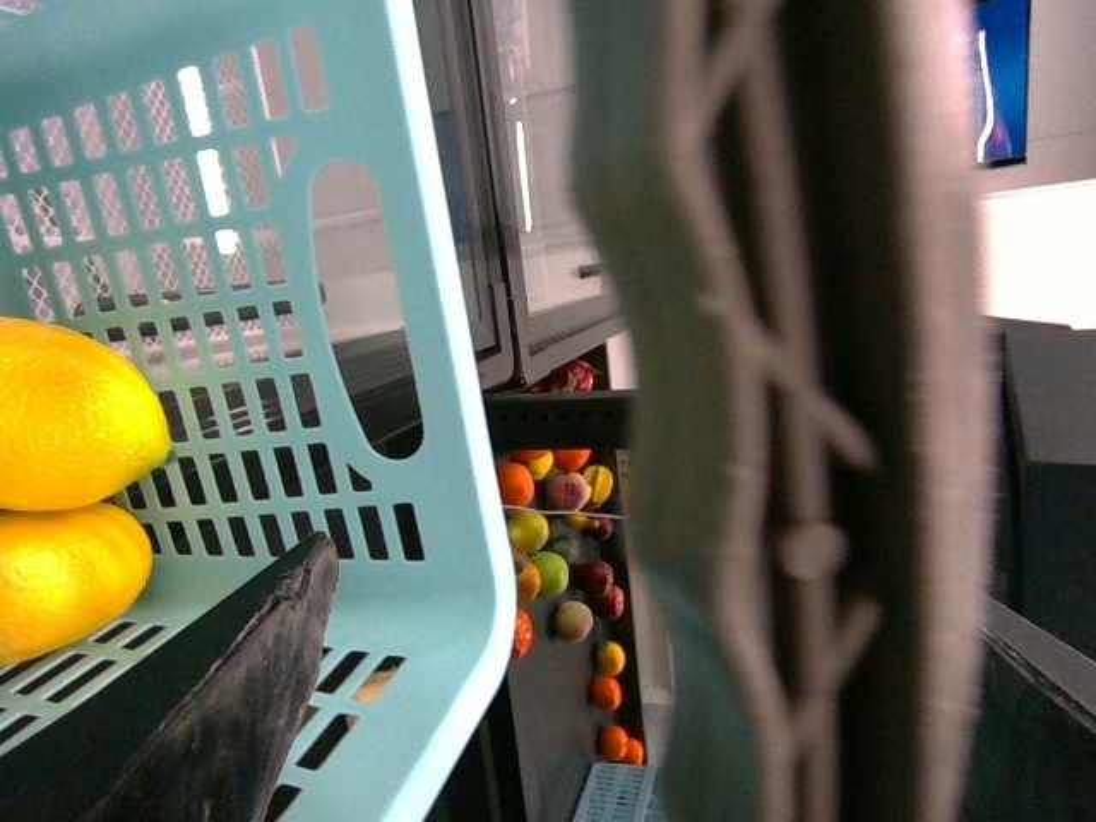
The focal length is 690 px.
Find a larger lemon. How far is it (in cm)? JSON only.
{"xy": [81, 415], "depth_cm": 23.1}
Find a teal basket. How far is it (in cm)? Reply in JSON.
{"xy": [184, 273], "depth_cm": 25.1}
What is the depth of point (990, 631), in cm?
7.9
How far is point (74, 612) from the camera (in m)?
0.24
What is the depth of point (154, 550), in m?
0.29
